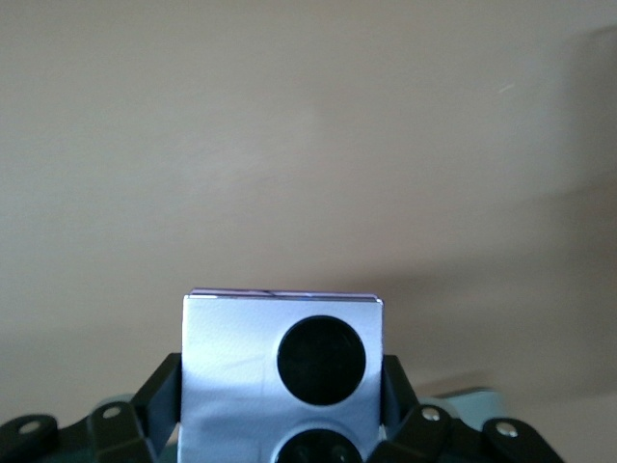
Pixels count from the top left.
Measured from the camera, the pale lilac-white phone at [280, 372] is 13.5 cm away.
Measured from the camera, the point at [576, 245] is 37.4 cm away.
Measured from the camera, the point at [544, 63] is 36.5 cm away.
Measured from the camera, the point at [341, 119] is 36.7 cm away.
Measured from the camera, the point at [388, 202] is 37.2 cm away.
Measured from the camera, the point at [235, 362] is 13.7 cm away.
